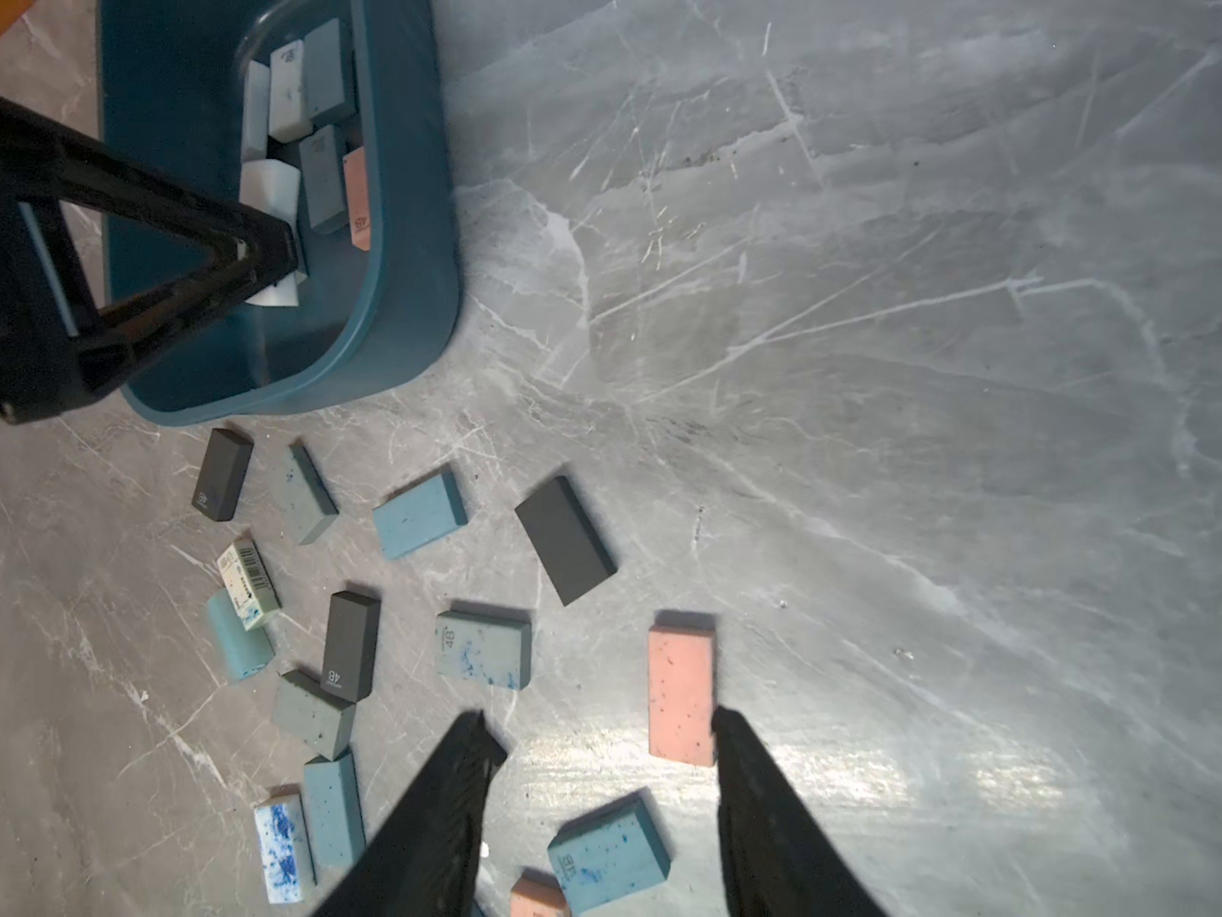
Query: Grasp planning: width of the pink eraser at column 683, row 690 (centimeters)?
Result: about 2.5 cm
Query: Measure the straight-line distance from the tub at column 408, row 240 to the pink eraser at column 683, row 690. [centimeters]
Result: about 19.1 cm
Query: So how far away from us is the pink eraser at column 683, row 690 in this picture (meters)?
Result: about 0.193 m
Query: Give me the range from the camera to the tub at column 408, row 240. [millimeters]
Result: about 198 mm
